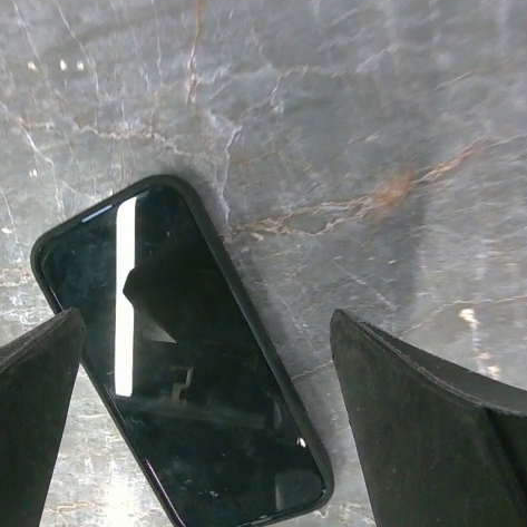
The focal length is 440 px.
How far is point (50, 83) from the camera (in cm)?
17.3
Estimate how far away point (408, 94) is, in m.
0.153
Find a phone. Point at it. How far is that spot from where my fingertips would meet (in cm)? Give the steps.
Where the fingertips would meet: pixel (206, 321), depth ~ 14.9 cm
Phone: pixel (183, 364), depth ~ 18.0 cm
Ahead = object depth - fingertip depth = 18.0 - 14.9 = 3.1 cm
Right of the fingertips ~ -1.0 cm
Down from the fingertips ~ 2.2 cm
Distance = sqrt(ahead**2 + right**2 + down**2) = sqrt(3.1**2 + (-1.0)**2 + 2.2**2) = 3.9 cm
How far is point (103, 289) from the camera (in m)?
0.179
